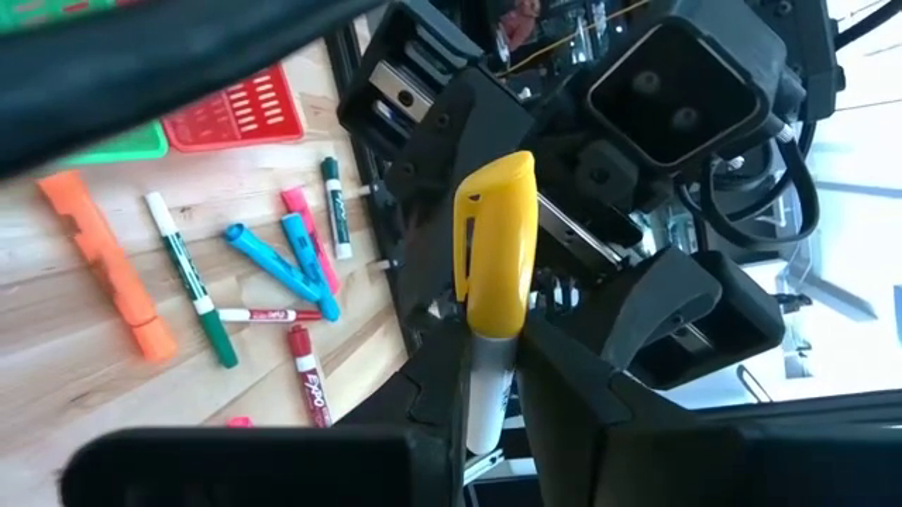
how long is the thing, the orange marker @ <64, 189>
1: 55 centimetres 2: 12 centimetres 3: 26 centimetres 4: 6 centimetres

2

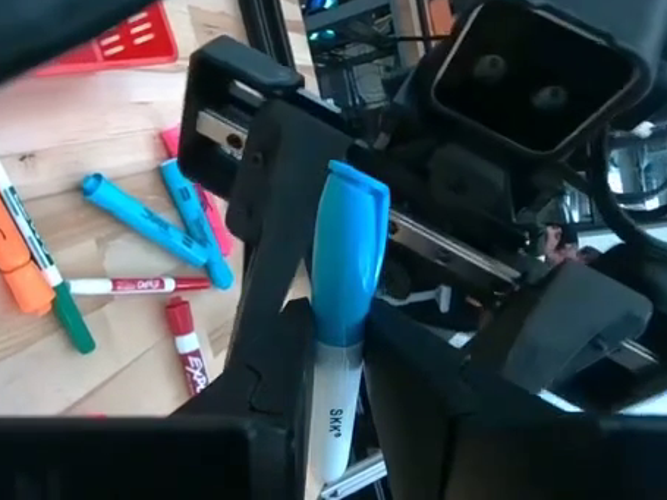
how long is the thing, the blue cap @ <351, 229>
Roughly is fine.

3 centimetres.

